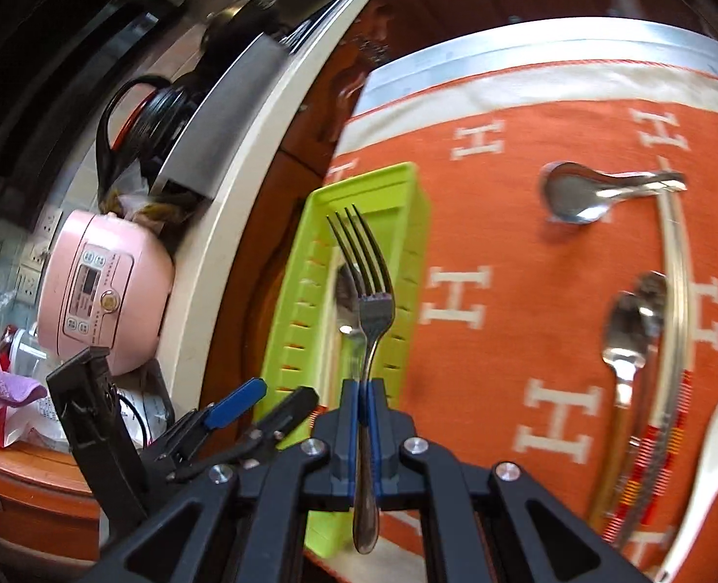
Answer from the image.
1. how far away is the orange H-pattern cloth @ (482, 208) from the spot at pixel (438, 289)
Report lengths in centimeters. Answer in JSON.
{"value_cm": 7.2}
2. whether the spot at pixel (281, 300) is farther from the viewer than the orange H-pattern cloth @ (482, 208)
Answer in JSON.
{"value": true}
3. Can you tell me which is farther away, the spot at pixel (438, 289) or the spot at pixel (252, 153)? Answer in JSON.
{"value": "spot at pixel (252, 153)"}
